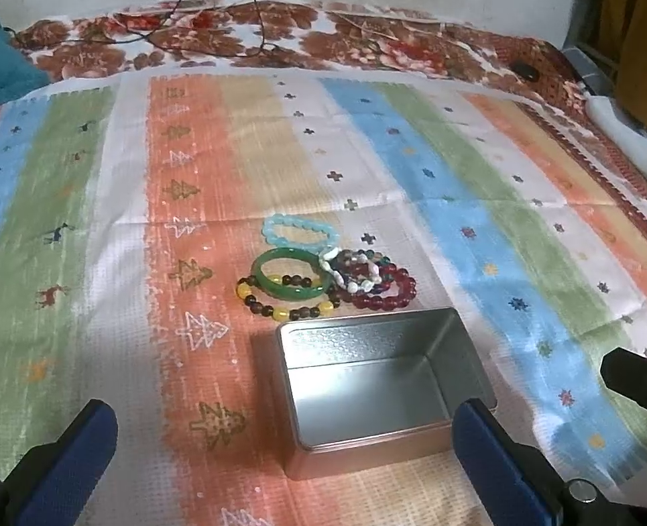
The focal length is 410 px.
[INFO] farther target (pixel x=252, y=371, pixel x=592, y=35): pixel x=592, y=35
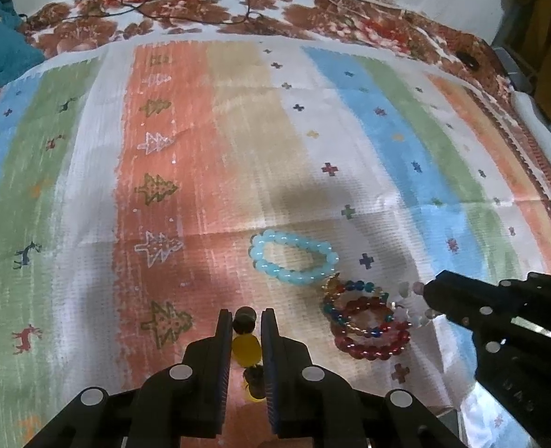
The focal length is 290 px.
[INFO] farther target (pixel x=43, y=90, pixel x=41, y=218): pixel x=43, y=90
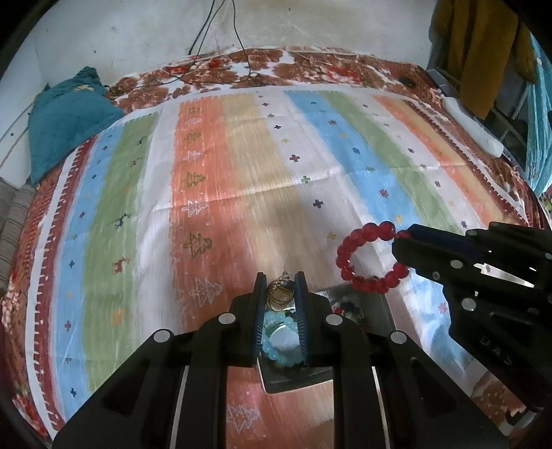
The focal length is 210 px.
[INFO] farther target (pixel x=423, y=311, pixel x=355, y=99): pixel x=355, y=99
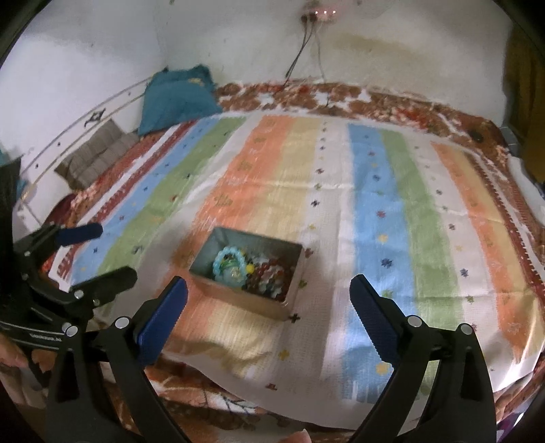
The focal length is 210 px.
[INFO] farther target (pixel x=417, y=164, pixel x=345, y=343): pixel x=417, y=164
